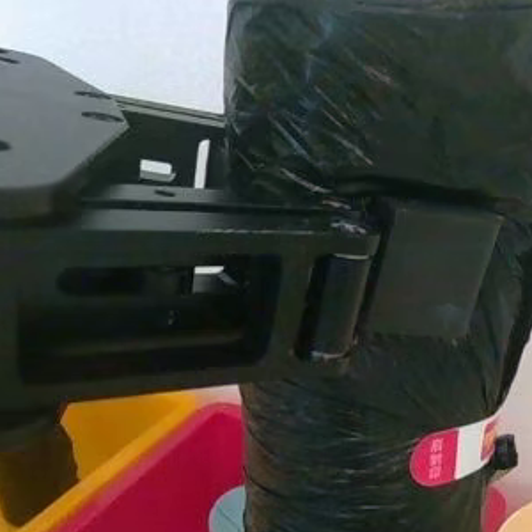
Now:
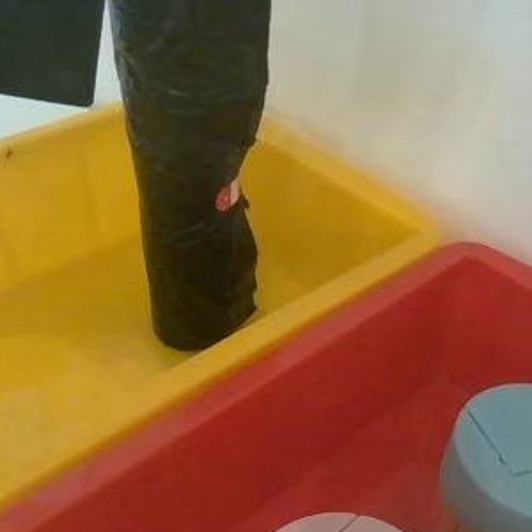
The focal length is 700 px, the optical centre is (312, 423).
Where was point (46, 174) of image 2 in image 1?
out of view
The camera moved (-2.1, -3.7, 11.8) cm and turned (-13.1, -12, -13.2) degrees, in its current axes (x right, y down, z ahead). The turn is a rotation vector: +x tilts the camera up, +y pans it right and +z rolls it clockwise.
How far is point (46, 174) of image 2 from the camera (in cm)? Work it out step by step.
Match in image 1: out of view, so can't triangulate
Depth ≈ 32.4 cm
